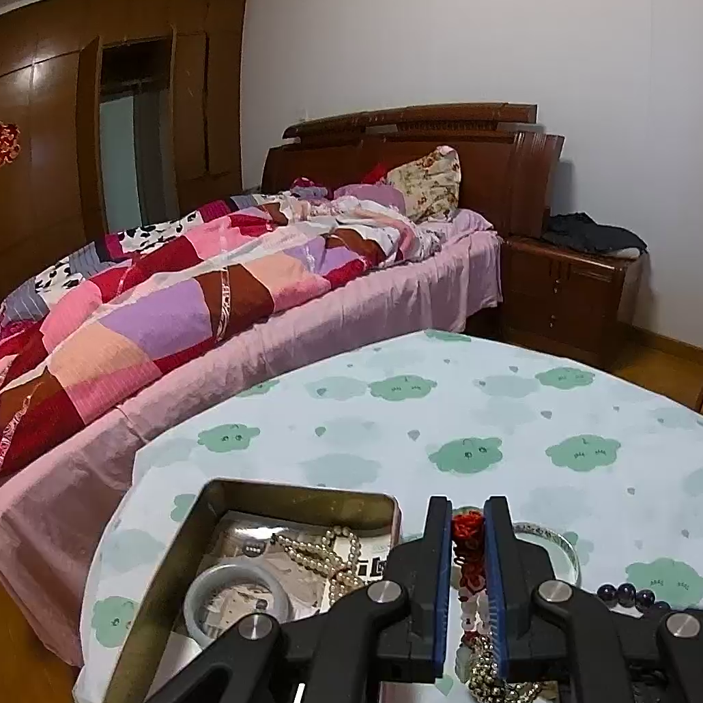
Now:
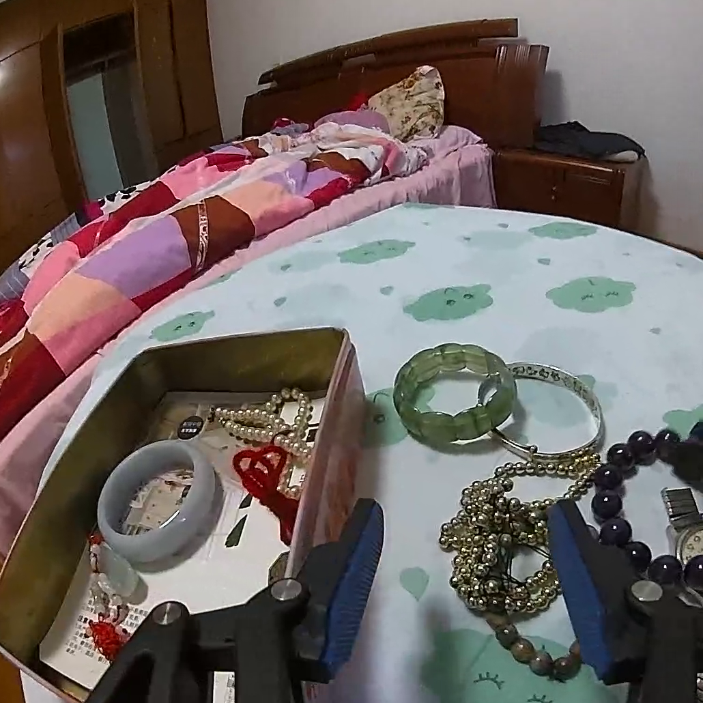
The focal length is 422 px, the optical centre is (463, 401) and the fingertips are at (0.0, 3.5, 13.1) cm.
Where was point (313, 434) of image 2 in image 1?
[363, 569]
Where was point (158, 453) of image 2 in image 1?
[234, 571]
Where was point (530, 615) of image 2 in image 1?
out of view
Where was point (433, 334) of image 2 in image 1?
[453, 484]
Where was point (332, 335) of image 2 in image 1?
[385, 501]
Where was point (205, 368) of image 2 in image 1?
[265, 499]
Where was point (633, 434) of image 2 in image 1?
[601, 586]
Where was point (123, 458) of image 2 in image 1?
[199, 568]
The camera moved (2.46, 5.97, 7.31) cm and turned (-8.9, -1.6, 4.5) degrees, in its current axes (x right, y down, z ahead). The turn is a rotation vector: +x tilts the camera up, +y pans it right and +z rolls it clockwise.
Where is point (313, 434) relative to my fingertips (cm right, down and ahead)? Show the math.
Match in image 1: (363, 569)
Lens distortion: significant, but it mostly cancels in the depth
With the camera's turn undone = (363, 569) rotated by (8.9, 1.6, -4.5) degrees = (390, 503)
Shift in x = 390 - 313 = 77 px
Pixels from centre = 390 - 463 = -73 px
Depth = (focal length · move right - pixels from centre · move ahead) / shift = (422 · 2.46 - (-73) · 7.31) / 77 = (1038.12 - (-533.63)) / 77 = 1571.75 / 77 = 20.4 cm
Right of the camera ≈ -7.6 cm
Down from the camera ≈ 1.7 cm
Offset = (right, down, depth) - fingertips = (-7.6, 1.7, 20.4) - (0.0, 3.5, 13.1) = (-7.6, -1.8, 7.3) cm
If I closed now, would that point be between the fingertips? no
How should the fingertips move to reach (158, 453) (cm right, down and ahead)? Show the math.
Match in image 1: (234, 571)
Lens distortion: too large to triangulate
Estimated depth ≈ 18.3 cm
Right of the camera ≈ -16.5 cm
Down from the camera ≈ 2.8 cm
Offset = (right, down, depth) - fingertips = (-16.5, 2.8, 18.3) - (0.0, 3.5, 13.1) = (-16.5, -0.7, 5.2) cm
If I closed now, would that point be between the fingertips? no
